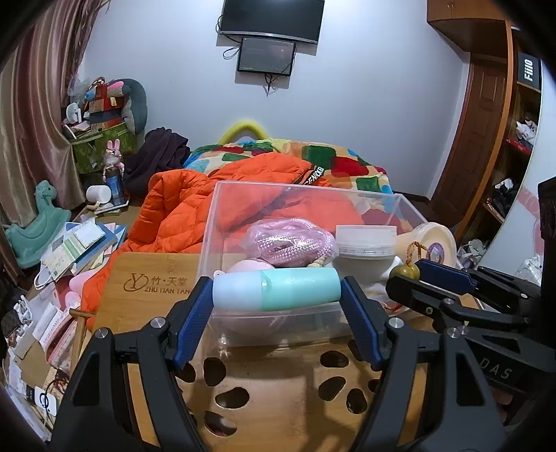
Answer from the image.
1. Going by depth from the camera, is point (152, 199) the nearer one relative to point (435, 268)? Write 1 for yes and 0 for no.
0
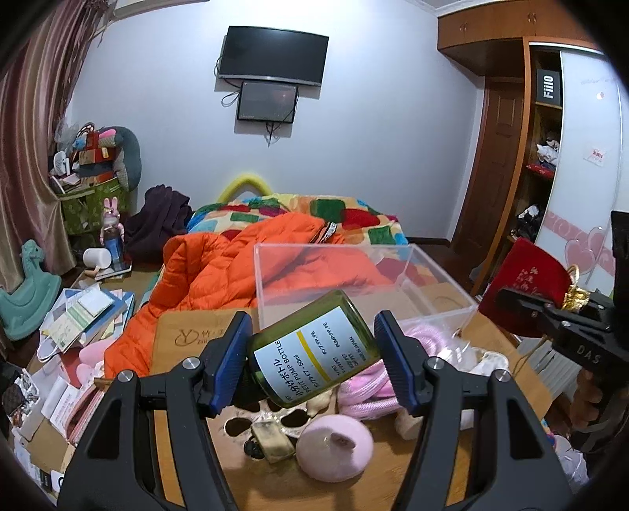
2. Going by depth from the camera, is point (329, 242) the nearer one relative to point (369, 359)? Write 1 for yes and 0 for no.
0
